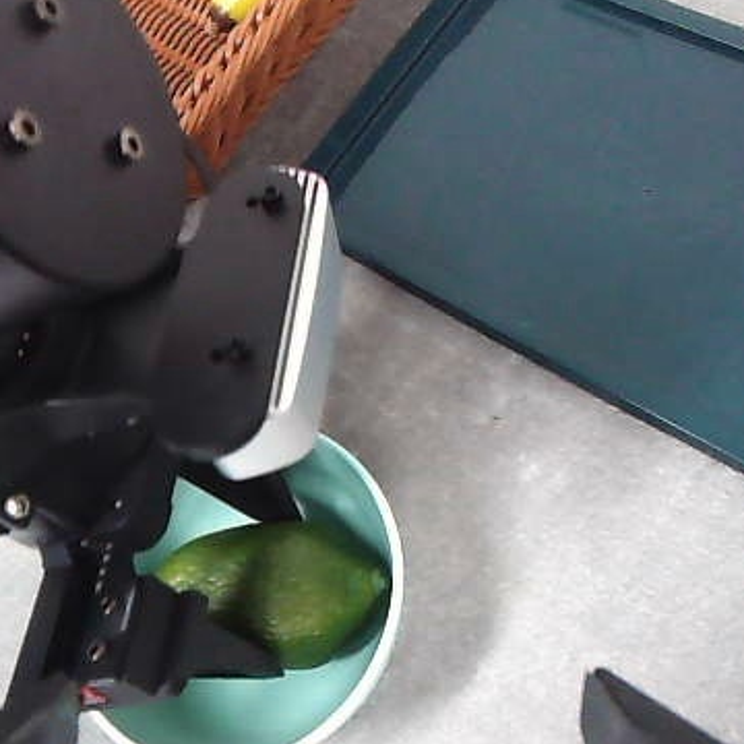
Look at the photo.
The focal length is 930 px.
How far in front of the tool tip does the teal bowl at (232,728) sit along the approach axis, ignoring sideways offset?
A: 0.334 metres
B: 0.163 metres
C: 0.079 metres
D: 0.039 metres
Answer: B
The basket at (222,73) — how far ahead of the fingertips along the approach axis?
A: 0.158 metres
B: 0.305 metres
Answer: B
The basket is on the left or the right of the end effector?
A: left
B: right
Answer: A
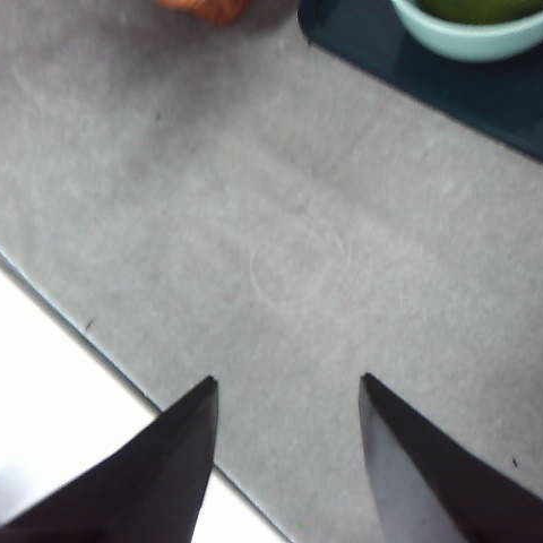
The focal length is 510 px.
How far in front of the tool tip does the bowl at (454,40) sit along the approach axis, ignoring sideways offset?
A: 0.200 metres
B: 0.111 metres
C: 0.062 metres
Answer: A
The bowl is on the left or the right of the end effector?
A: left
B: right
Answer: B
